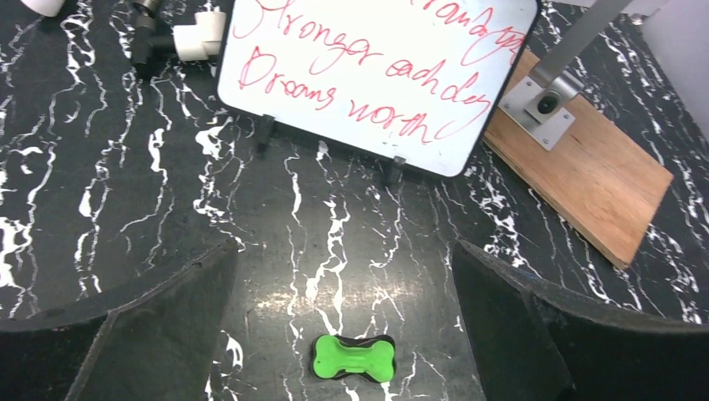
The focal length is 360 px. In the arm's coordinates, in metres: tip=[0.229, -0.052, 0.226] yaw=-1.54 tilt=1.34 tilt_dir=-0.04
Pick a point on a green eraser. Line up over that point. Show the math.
Green eraser: at (345, 355)
Going straight down, the gripper lands at: (280, 319)
Offset right in the picture ≈ 0.056 m
Offset up in the picture ≈ -0.032 m
Picture right, in the arm's axes = (cos(yaw), sin(yaw)) = (cos(-1.54), sin(-1.54)) = (0.031, -1.000)
Picture up, in the arm's axes = (-sin(yaw), cos(yaw)) = (1.000, 0.031)
Move = offset right × picture right + offset up × picture up = 0.056 × (0.031, -1.000) + (-0.032) × (1.000, 0.031) = (-0.030, -0.057) m
New position = tip + move = (0.229, -0.052) + (-0.030, -0.057) = (0.199, -0.109) m
Distance to move = √((-0.030)² + (-0.057)²) = 0.064 m
Lined up before the move (within 0.02 m)? 0.064 ≥ 0.02, so no
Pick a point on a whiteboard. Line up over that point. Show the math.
Whiteboard: at (377, 73)
Going straight down, the gripper lands at: (280, 319)
Offset right in the picture ≈ 0.070 m
Offset up in the picture ≈ 0.241 m
Picture right, in the arm's axes = (cos(yaw), sin(yaw)) = (cos(-1.54), sin(-1.54)) = (0.031, -1.000)
Picture up, in the arm's axes = (-sin(yaw), cos(yaw)) = (1.000, 0.031)
Move = offset right × picture right + offset up × picture up = 0.070 × (0.031, -1.000) + 0.241 × (1.000, 0.031) = (0.243, -0.063) m
New position = tip + move = (0.229, -0.052) + (0.243, -0.063) = (0.472, -0.115) m
Distance to move = √(0.243² + (-0.063)²) = 0.251 m
Lined up before the move (within 0.02 m)? 0.251 ≥ 0.02, so no
